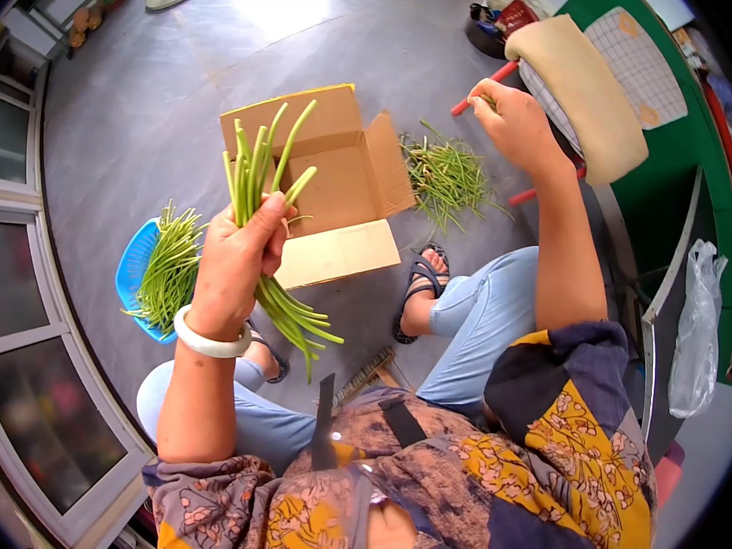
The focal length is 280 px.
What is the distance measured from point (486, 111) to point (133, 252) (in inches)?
33.74

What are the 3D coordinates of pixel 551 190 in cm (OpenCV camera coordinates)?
(18.0, -7.8, 21.9)

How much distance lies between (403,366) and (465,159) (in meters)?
0.603

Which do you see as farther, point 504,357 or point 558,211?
point 504,357

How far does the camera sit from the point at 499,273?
0.351m

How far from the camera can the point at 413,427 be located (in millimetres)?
277

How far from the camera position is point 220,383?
0.729 ft

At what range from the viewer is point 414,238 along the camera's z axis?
740 millimetres

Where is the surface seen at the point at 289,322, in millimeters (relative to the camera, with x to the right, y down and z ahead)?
(-80, 52, 288)

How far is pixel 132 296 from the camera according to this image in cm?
59.1

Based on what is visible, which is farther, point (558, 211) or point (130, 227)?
point (130, 227)

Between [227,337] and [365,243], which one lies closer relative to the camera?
[227,337]

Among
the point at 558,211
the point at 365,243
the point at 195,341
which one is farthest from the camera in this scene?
the point at 365,243

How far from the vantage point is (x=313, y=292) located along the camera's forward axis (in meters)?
0.728

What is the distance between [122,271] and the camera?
56.3 centimetres

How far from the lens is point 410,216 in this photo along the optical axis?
28.57 inches

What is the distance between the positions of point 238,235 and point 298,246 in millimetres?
424

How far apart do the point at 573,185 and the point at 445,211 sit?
521 mm

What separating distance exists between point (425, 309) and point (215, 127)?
2.520 feet

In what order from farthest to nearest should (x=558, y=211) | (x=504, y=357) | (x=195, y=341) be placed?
(x=504, y=357)
(x=558, y=211)
(x=195, y=341)

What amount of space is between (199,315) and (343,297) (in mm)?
538

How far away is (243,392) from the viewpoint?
1.152 ft

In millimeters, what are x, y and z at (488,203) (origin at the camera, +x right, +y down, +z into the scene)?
(357, -201, 738)
